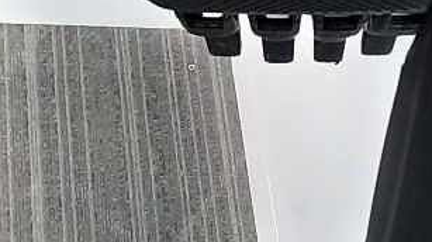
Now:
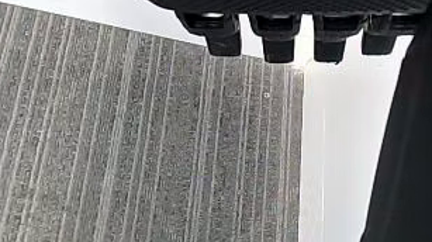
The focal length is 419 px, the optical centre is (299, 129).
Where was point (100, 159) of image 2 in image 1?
[22, 168]
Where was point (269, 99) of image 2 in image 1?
[195, 71]
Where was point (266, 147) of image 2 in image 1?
[202, 121]
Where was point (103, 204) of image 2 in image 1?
[36, 214]
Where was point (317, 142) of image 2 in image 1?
[251, 106]
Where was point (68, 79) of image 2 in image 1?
out of view
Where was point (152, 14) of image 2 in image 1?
[43, 2]
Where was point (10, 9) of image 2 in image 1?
out of view
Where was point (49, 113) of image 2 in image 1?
out of view
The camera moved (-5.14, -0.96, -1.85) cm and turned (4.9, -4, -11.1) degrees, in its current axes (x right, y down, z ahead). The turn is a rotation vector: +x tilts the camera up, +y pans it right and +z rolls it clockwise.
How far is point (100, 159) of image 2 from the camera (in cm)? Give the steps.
Same point in image 1: (22, 168)
Lens distortion: small
With the camera's turn undone = (22, 168) rotated by (-4.9, 4, 11.1) degrees = (55, 152)
Parallax in x = 55 − 100 = -45 px
Pixels from centre = 55 − 299 = -244 px
Depth = (focal length × move right − pixels from centre × move ahead) / parallax = (419 × (-5.14) − (-244) × (-1.85)) / (-45) = (-2153.66 − 451.4) / (-45) = -2605.06 / (-45) = 57.9 cm
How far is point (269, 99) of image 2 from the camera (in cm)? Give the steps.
Same point in image 1: (195, 71)
Lens distortion: small
With the camera's turn undone = (195, 71) rotated by (-4.9, 4, 11.1) degrees = (236, 92)
Parallax in x = 236 − 269 = -33 px
Pixels from centre = 236 − 299 = -63 px
Depth = (focal length × move right − pixels from centre × move ahead) / parallax = (419 × (-5.14) − (-63) × (-1.85)) / (-33) = (-2153.66 − 116.55) / (-33) = -2270.21 / (-33) = 68.8 cm
